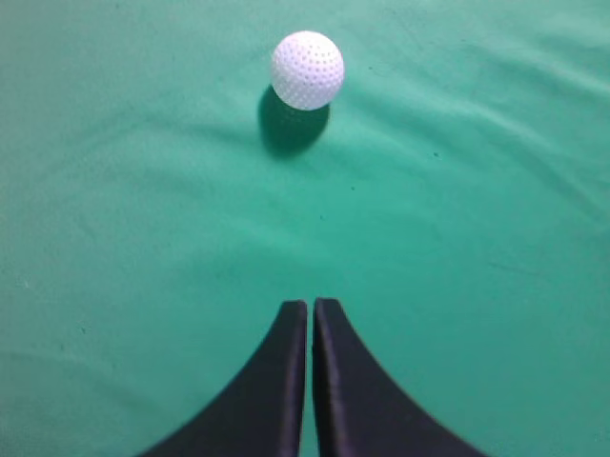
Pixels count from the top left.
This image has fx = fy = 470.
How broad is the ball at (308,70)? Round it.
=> About 4 cm, judging by the image.
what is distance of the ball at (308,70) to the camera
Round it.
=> About 24 cm from the camera.
